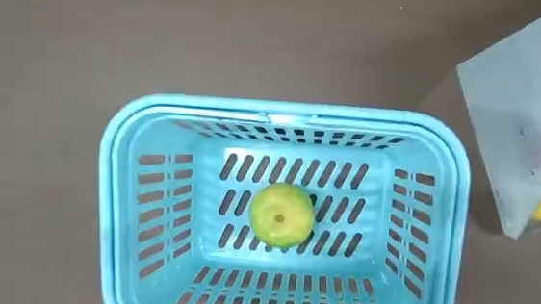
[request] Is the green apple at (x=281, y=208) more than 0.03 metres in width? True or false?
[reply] True
